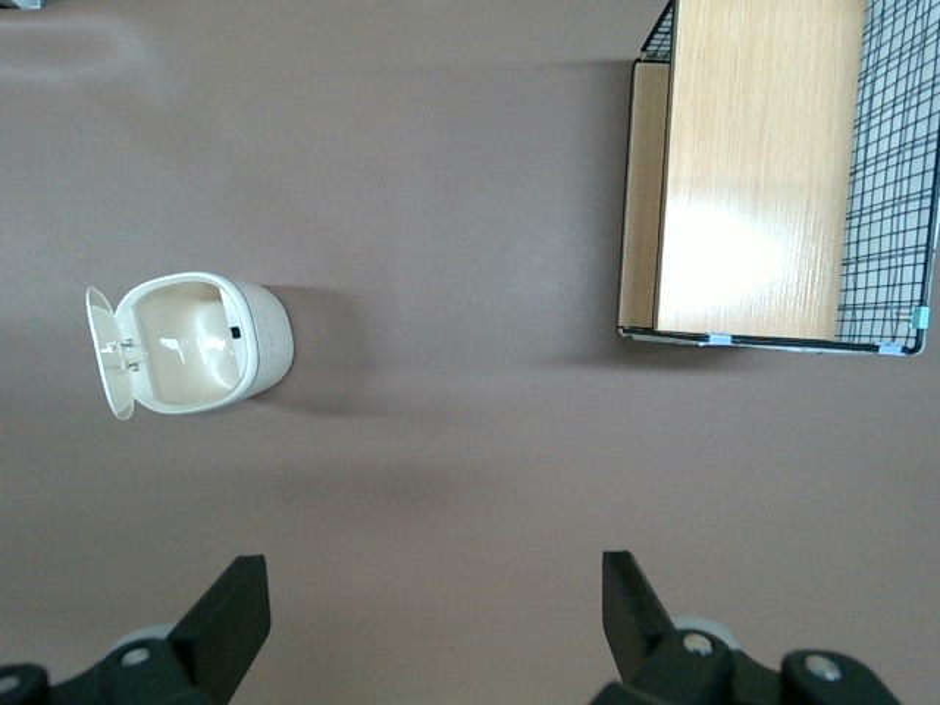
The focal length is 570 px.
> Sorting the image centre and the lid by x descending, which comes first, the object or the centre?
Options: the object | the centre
the centre
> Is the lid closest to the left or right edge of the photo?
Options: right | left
left
